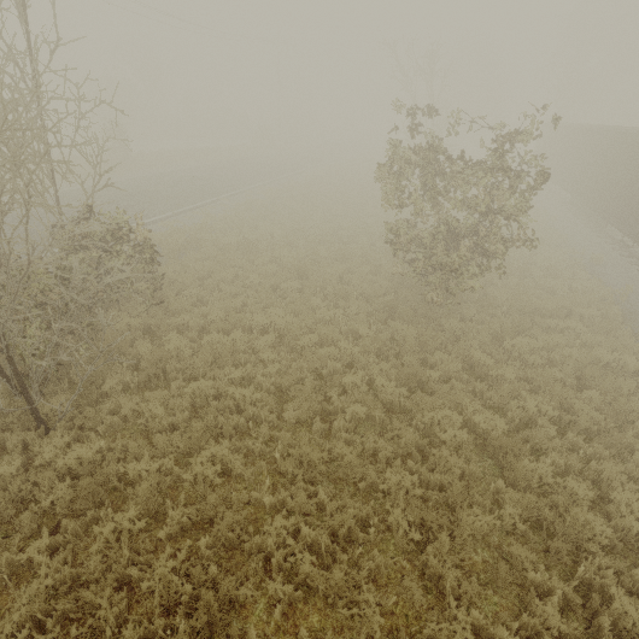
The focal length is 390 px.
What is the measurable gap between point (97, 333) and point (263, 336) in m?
4.24

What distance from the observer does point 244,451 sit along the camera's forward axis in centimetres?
672

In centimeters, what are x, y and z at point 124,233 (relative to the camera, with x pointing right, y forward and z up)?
(-480, 951, 212)

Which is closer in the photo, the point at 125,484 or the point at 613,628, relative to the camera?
the point at 613,628

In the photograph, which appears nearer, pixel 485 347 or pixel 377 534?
pixel 377 534

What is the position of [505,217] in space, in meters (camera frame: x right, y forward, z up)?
(4.92, 10.28, 2.69)

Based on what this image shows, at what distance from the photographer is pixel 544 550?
19.1ft

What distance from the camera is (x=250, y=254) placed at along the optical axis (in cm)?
1418

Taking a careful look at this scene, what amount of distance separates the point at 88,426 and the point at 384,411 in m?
5.77

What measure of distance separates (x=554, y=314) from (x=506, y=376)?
4.58 meters

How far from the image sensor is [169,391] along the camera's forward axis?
8189mm

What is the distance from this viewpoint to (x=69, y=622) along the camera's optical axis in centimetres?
453

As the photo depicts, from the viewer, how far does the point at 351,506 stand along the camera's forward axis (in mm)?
5977

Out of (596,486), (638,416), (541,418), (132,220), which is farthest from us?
(132,220)

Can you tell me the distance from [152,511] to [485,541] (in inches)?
198

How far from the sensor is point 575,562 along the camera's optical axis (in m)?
5.70

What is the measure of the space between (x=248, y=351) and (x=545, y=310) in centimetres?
929

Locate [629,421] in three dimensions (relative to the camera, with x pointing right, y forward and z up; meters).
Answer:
(6.91, 8.61, -2.27)

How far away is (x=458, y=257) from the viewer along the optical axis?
9840 millimetres

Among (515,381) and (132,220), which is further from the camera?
(132,220)

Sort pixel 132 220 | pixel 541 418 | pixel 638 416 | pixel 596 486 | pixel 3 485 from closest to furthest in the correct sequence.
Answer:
pixel 3 485, pixel 596 486, pixel 541 418, pixel 638 416, pixel 132 220
